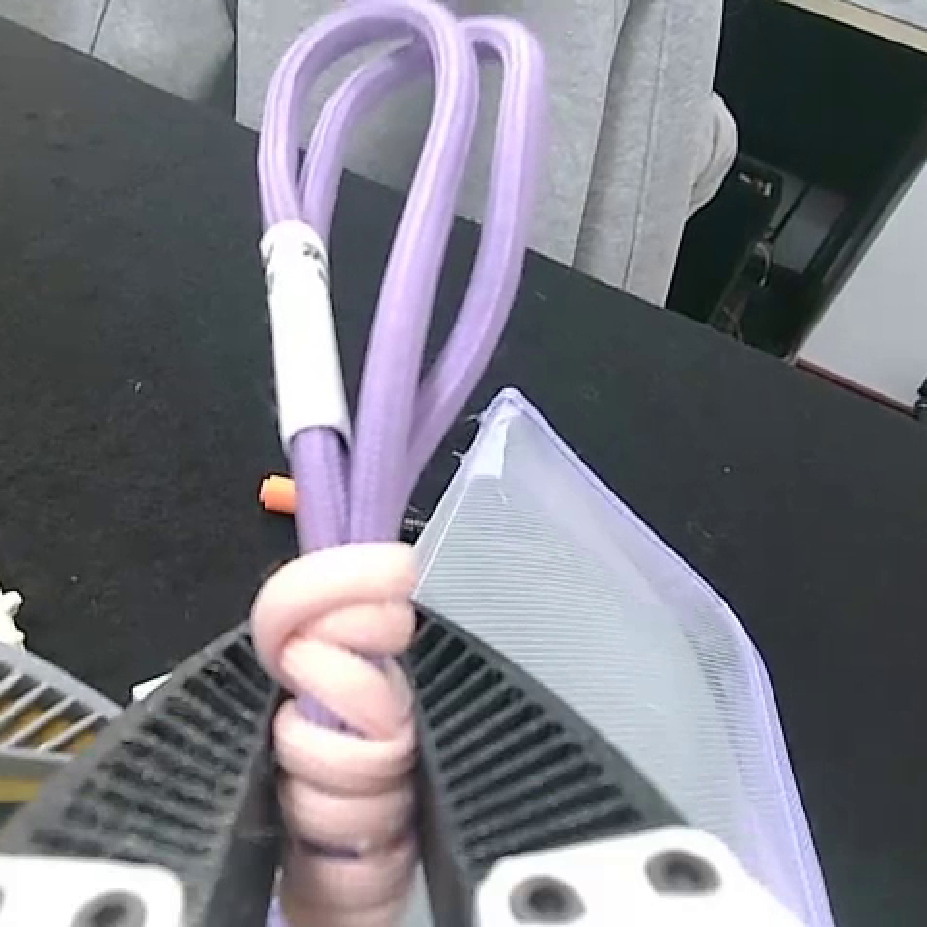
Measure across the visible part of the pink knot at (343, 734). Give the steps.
Actual span ≈ 1.6 cm
Opposite edges: (275, 735), (414, 734)
Apparent span = sqrt((414 - 275)^2 + (735 - 734)^2) = 139 px
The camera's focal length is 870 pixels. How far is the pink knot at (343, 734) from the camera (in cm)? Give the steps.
Depth = focal length * actual span / apparent span = 870 * 1.6 / 139 = 10.0 cm
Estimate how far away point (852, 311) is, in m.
1.60
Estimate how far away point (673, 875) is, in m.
0.08
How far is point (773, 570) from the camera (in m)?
0.33
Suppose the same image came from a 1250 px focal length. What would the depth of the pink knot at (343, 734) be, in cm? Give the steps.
Depth = focal length * actual span / apparent span = 1250 * 1.6 / 139 = 14.4 cm
